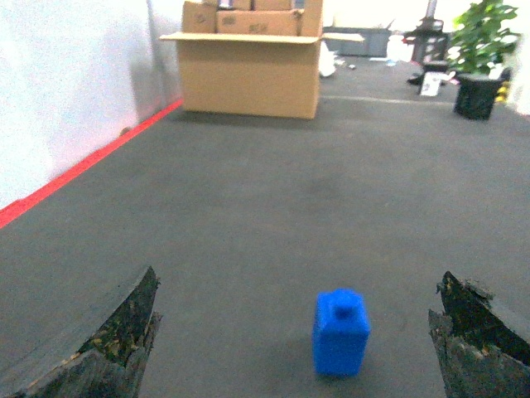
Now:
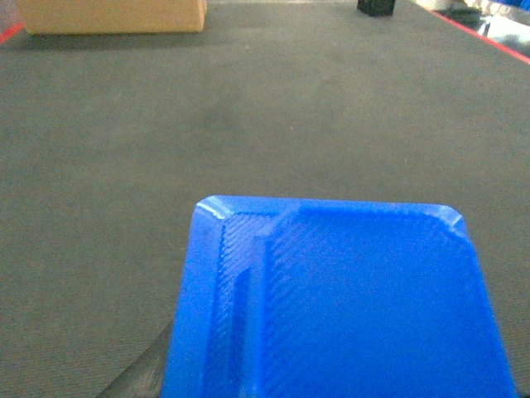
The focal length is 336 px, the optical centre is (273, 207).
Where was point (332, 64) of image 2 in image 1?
[427, 156]
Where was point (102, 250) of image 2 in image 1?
[232, 270]
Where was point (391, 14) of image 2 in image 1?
[487, 119]
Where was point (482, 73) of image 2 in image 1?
out of view
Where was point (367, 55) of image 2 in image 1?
[461, 152]
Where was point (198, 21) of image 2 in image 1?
[310, 111]
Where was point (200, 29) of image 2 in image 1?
[312, 117]
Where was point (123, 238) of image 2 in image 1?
[248, 264]
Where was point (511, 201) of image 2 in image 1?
out of view
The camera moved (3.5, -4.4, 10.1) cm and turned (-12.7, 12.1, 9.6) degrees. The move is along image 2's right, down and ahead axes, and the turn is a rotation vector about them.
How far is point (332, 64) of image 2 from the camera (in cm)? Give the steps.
Same point in image 1: (427, 156)
Lens distortion: small
With the camera's turn undone = (427, 156) rotated by (12.7, -12.1, -9.6) degrees = (338, 63)
Shift in x = 338 - 332 = 6 px, too small to triangulate
Estimated depth ≈ 77.2 cm
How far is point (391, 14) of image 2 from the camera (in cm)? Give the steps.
Same point in image 1: (487, 119)
Lens distortion: small
With the camera's turn undone = (487, 119) rotated by (12.7, -12.1, -9.6) degrees = (390, 17)
Shift in y = 17 - 14 = 3 px, too small to triangulate
Estimated depth ≈ 109.1 cm
